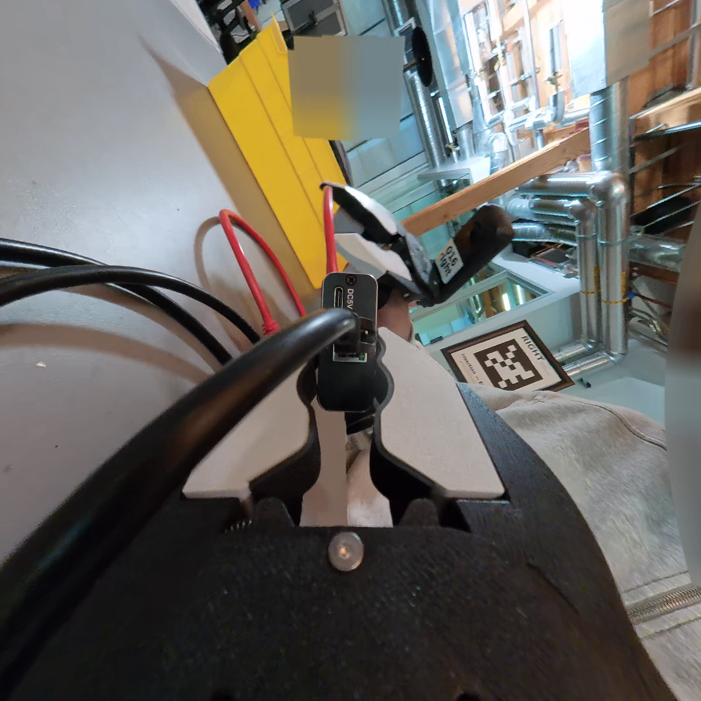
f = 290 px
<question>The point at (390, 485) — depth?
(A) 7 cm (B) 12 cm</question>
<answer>(A) 7 cm</answer>
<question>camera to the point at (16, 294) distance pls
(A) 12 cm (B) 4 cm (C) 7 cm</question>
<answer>(C) 7 cm</answer>
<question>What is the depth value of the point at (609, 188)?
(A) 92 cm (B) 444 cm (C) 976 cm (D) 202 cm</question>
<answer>(D) 202 cm</answer>
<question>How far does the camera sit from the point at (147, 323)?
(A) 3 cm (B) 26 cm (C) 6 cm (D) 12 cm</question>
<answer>(D) 12 cm</answer>
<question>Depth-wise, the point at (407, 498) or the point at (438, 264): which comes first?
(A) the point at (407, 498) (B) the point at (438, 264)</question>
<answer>(A) the point at (407, 498)</answer>
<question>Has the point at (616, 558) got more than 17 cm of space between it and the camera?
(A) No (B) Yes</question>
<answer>(B) Yes</answer>
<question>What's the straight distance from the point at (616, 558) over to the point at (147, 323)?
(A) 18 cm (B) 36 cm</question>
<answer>(B) 36 cm</answer>
